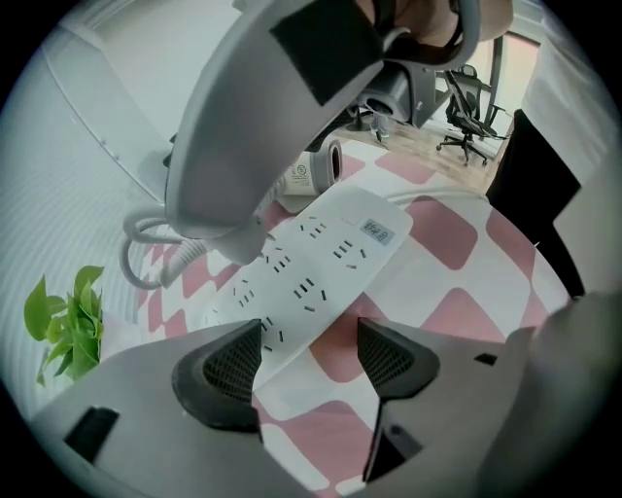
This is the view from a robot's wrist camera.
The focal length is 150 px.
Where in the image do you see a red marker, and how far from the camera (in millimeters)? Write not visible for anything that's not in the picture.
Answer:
not visible
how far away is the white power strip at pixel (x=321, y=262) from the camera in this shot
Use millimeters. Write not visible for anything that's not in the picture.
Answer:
111
